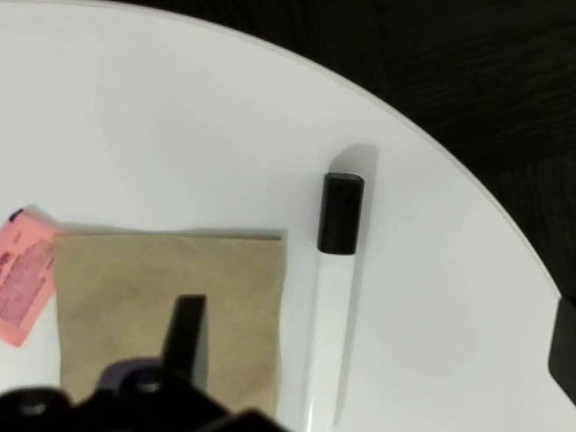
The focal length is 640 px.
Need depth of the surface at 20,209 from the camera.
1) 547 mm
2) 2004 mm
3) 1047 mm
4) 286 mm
4
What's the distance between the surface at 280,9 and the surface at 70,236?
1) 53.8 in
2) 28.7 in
2
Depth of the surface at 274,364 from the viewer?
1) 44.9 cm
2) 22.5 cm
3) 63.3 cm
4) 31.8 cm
4
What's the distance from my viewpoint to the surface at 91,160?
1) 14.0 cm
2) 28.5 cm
2
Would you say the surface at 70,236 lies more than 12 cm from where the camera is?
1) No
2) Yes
2
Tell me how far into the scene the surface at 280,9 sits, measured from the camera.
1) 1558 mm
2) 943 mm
2
